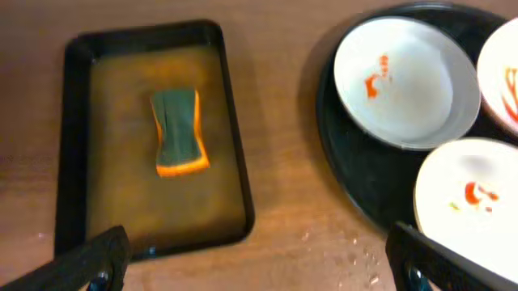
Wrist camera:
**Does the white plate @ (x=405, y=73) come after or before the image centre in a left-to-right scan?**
after

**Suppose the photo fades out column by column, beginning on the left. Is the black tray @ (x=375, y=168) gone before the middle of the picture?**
no

